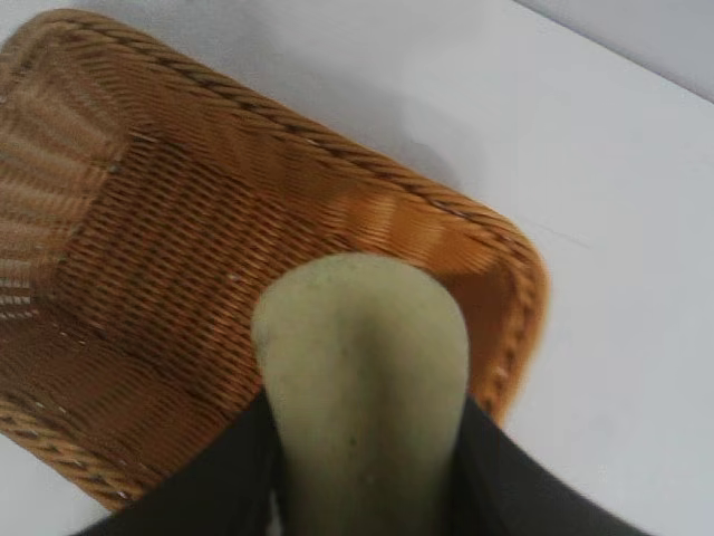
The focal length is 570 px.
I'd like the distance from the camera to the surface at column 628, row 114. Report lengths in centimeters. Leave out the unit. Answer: 37.2
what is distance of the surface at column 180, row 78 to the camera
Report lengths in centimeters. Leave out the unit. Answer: 26.9
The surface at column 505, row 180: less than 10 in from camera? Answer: No.
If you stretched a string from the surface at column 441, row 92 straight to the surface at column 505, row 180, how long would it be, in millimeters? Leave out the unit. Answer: 72
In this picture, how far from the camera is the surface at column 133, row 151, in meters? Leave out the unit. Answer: 0.353
